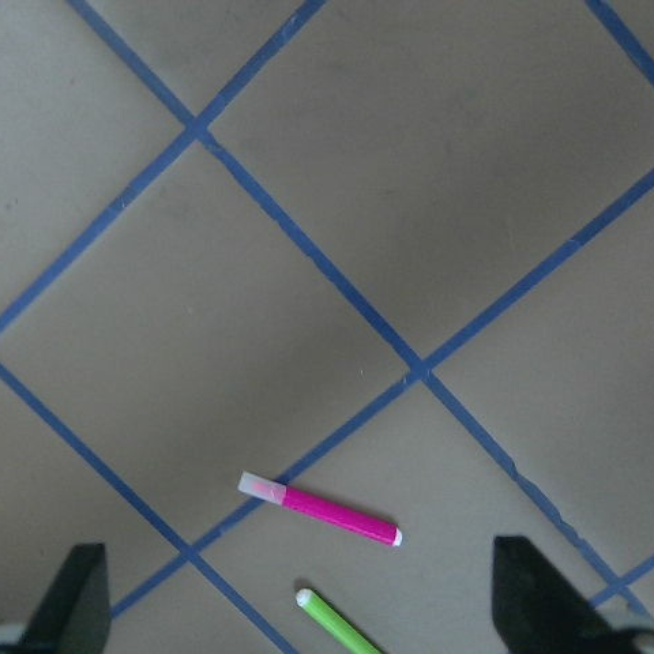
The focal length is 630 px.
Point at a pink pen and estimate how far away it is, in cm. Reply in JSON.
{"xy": [372, 527], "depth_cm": 49.1}
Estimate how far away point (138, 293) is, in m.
0.472
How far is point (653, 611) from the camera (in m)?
0.497
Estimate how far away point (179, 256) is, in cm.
46.3
